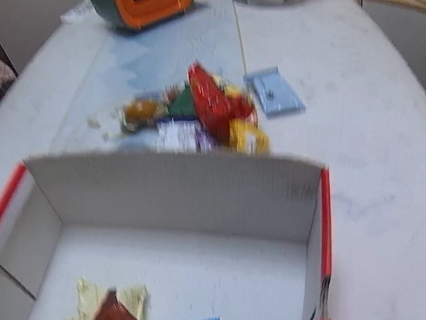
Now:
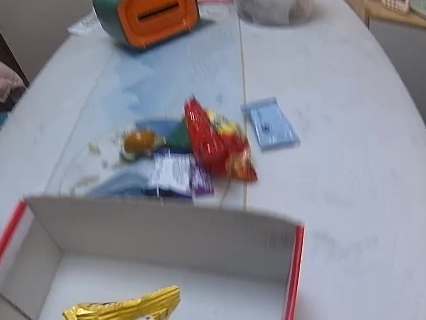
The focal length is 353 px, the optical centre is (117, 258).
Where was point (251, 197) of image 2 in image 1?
hidden
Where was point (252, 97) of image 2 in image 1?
[253, 68]
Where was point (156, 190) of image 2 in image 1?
[163, 153]
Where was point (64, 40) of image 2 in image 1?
[56, 28]
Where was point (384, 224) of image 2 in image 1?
[398, 183]
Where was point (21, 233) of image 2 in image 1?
[21, 197]
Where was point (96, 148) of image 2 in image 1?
[95, 122]
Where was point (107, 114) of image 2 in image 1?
[104, 90]
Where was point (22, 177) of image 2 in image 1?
[19, 155]
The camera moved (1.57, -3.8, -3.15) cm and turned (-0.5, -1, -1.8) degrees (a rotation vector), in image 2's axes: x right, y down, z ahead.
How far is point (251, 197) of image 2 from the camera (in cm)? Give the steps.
Same point in image 1: hidden, so can't triangulate
Depth: about 40.7 cm
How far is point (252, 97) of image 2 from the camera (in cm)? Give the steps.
Same point in image 1: (253, 68)
Lens distortion: too large to triangulate
Depth: about 49.9 cm
